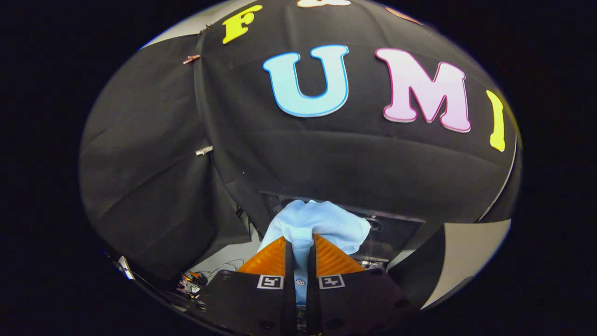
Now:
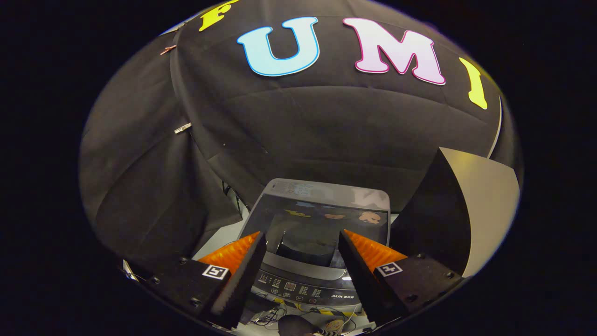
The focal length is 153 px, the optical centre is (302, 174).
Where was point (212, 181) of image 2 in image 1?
[227, 204]
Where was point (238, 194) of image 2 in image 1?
[250, 219]
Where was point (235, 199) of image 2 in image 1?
[247, 222]
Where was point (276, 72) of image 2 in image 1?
[302, 111]
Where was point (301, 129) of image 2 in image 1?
[321, 172]
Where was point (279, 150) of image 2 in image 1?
[297, 188]
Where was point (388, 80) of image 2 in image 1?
[414, 129]
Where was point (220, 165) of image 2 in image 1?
[237, 190]
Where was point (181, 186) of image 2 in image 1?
[196, 205]
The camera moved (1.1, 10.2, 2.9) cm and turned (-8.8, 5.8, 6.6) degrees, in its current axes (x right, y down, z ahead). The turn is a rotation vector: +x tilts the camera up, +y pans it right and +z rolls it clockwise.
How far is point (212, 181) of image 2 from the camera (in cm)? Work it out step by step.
Match in image 1: (227, 204)
Lens distortion: too large to triangulate
Depth ≈ 94.8 cm
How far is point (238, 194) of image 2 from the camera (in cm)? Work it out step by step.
Match in image 1: (250, 219)
Lens distortion: too large to triangulate
Depth ≈ 107.9 cm
